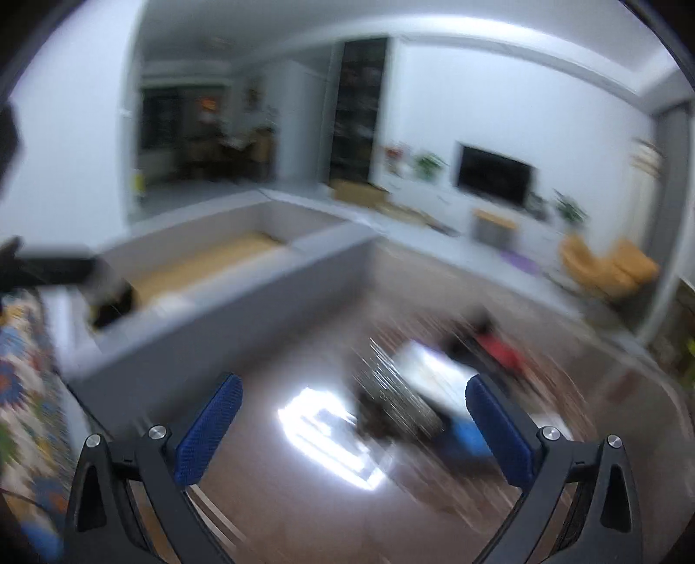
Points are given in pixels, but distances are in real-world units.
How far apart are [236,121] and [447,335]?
5.32 m

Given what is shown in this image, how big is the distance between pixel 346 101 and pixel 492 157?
2.05 metres

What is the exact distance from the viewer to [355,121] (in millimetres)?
2963

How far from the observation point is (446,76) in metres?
2.14

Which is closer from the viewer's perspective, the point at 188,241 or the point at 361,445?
the point at 361,445

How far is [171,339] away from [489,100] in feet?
10.78

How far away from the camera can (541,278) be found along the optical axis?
6.653ft

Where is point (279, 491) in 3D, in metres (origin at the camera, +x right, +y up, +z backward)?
(-0.064, -0.171, -0.181)

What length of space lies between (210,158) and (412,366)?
490.0 cm

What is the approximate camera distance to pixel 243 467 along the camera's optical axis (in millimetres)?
195

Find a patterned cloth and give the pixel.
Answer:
(21, 369)

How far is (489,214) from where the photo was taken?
2.37m

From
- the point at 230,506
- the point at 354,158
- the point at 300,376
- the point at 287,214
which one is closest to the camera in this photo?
the point at 230,506

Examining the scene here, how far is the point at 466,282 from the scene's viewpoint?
0.56 metres

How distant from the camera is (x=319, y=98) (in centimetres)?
340.5

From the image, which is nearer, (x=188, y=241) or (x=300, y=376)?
(x=300, y=376)

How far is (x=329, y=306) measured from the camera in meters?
0.43

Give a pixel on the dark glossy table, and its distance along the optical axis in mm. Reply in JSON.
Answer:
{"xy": [303, 498], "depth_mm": 179}

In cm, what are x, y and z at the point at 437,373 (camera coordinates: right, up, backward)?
(9.1, -8.2, -26.6)
